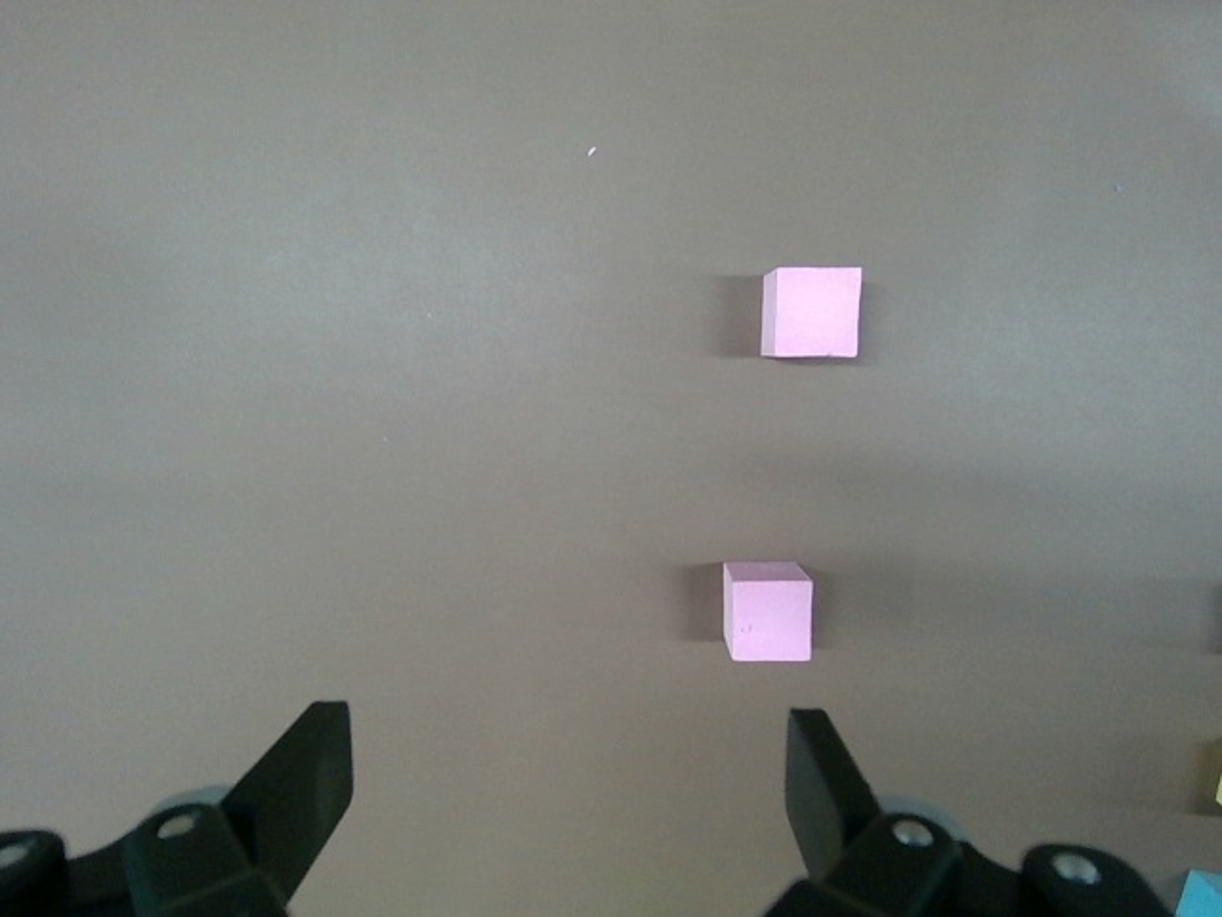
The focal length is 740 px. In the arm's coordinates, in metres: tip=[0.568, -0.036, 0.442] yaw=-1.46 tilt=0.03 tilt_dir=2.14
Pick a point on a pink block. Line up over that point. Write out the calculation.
Pink block: at (812, 304)
Spot straight below the gripper: (619, 487)
Gap right in the image ≈ 0.140 m
Gap up in the image ≈ 0.138 m
Image right, in the arm's axes = (cos(yaw), sin(yaw)) = (cos(-1.46), sin(-1.46)) = (0.111, -0.994)
Image up, in the arm's axes = (-sin(yaw), cos(yaw)) = (0.994, 0.111)
Move = gap right · image right + gap up · image up = 0.140 · (0.111, -0.994) + 0.138 · (0.994, 0.111) = (0.153, -0.124) m
New position = tip + move = (0.568, -0.036) + (0.153, -0.124) = (0.721, -0.160) m
Distance to move = √(0.153² + (-0.124)²) = 0.197 m
Already lined up (within 0.02 m)? 0.197 ≥ 0.02, so no
